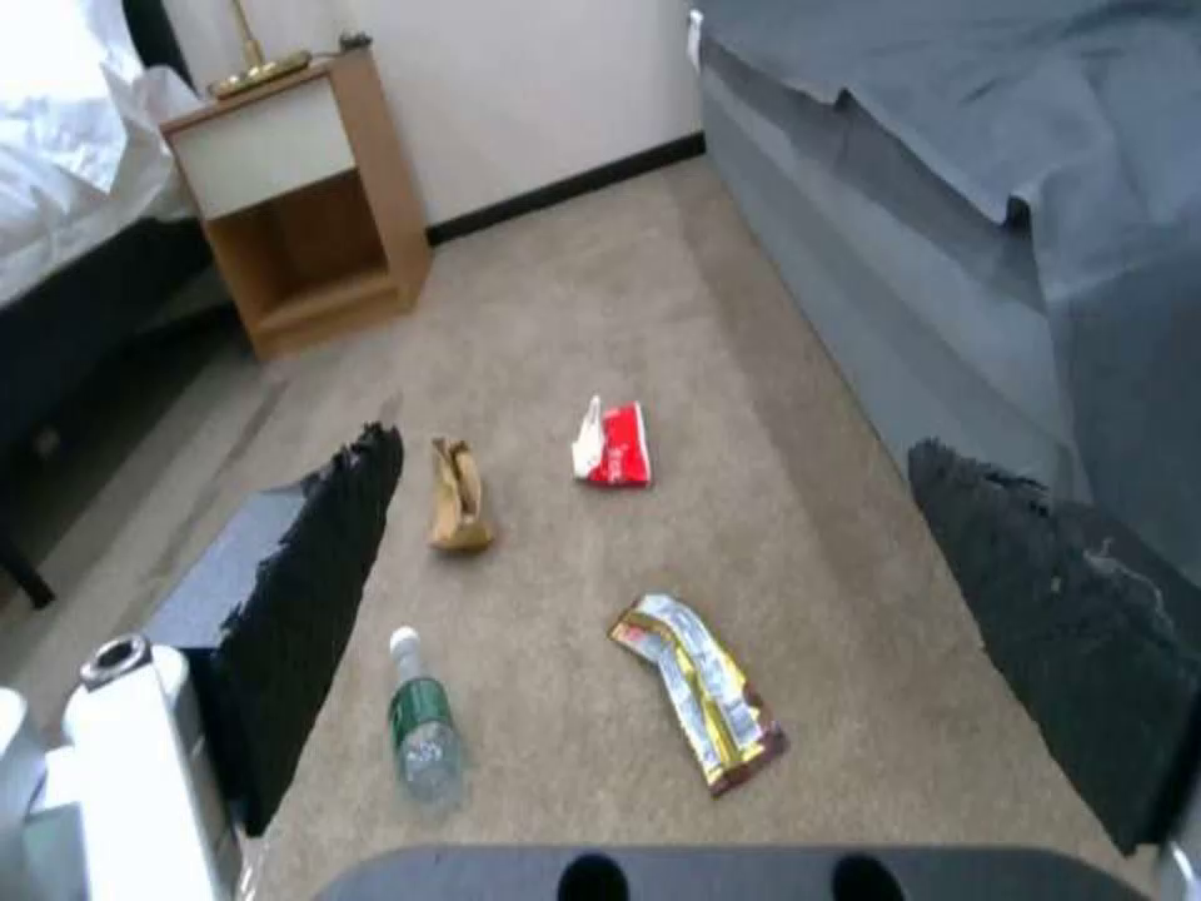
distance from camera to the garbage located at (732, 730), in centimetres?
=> 53
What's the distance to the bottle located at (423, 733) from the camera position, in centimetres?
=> 55
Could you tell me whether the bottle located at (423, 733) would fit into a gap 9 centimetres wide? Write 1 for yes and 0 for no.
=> 1
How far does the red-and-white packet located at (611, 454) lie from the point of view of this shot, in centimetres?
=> 84
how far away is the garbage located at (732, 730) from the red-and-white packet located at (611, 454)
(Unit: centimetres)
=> 37
